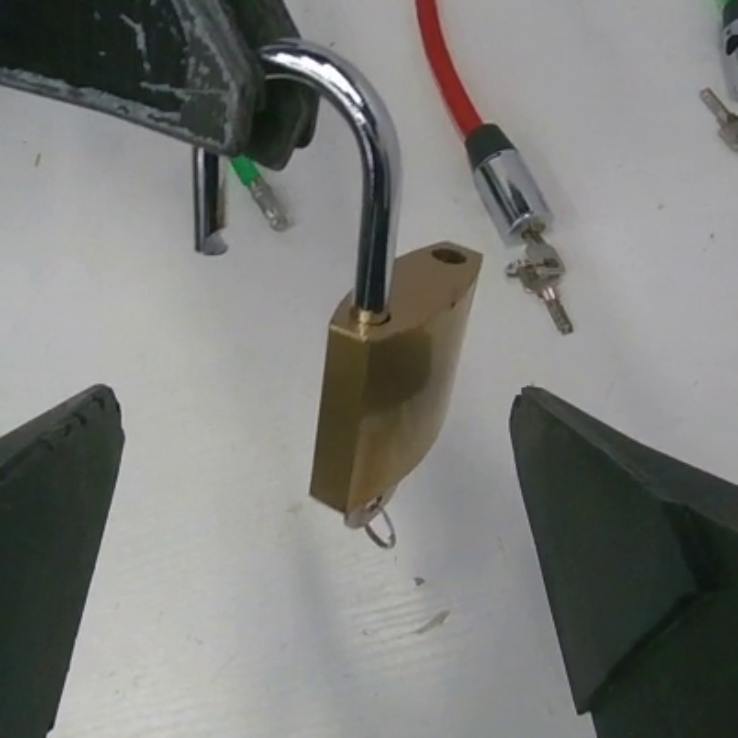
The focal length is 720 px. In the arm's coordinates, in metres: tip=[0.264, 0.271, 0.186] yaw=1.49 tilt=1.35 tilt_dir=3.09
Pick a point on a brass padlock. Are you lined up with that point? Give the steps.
Brass padlock: pixel (397, 331)
Spot straight below the gripper: (385, 541)
Error right in the picture ≈ 0.019 m
Error up in the picture ≈ 0.002 m
Picture right, in the arm's axes = (cos(yaw), sin(yaw)) = (cos(1.49), sin(1.49)) = (0.081, 0.997)
Picture up, in the arm's axes = (-sin(yaw), cos(yaw)) = (-0.997, 0.081)
Move = error right × picture right + error up × picture up = 0.019 × (0.081, 0.997) + 0.002 × (-0.997, 0.081) = (0.000, 0.019) m
New position = tip + move = (0.264, 0.271) + (0.000, 0.019) = (0.264, 0.290) m
Length of the move = √(0.000² + 0.019²) = 0.019 m
Lined up (within 0.02 m)? 0.019 < 0.02, so yes
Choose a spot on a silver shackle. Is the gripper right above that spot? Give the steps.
Silver shackle: pixel (311, 65)
Spot straight below the gripper: (385, 541)
Error right in the picture ≈ 0.009 m (measured in the arm's xy plane; from this camera angle, the point appears left of the landing spot)
Error up in the picture ≈ 0.032 m
Picture right, in the arm's axes = (cos(yaw), sin(yaw)) = (cos(1.49), sin(1.49)) = (0.081, 0.997)
Picture up, in the arm's axes = (-sin(yaw), cos(yaw)) = (-0.997, 0.081)
Move = error right × picture right + error up × picture up = 0.009 × (0.081, 0.997) + 0.032 × (-0.997, 0.081) = (-0.031, 0.012) m
New position = tip + move = (0.264, 0.271) + (-0.031, 0.012) = (0.233, 0.283) m
Length of the move = √((-0.031)² + 0.012²) = 0.033 m
Lined up (within 0.02 m)? 0.033 ≥ 0.02, so no
